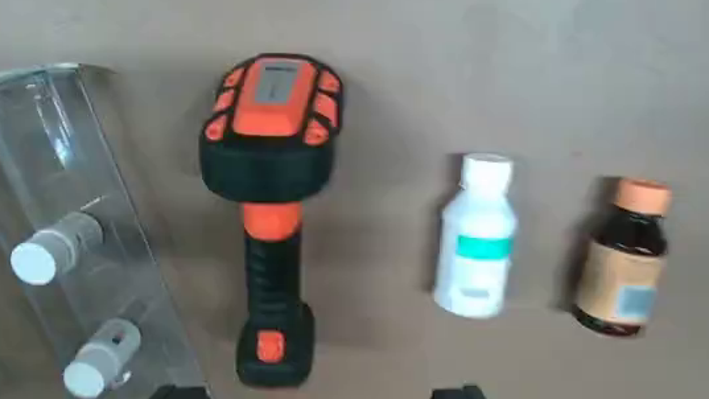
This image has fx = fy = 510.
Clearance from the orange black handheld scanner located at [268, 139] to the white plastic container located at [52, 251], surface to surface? roughly 107 millimetres
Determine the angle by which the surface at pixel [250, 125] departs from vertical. roughly 43°
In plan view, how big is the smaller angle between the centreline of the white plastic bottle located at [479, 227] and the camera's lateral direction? roughly 86°
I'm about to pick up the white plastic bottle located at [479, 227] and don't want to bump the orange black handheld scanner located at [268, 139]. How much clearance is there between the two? roughly 75 millimetres
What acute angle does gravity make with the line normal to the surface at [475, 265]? roughly 10°
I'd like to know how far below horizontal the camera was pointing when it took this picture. roughly 73°
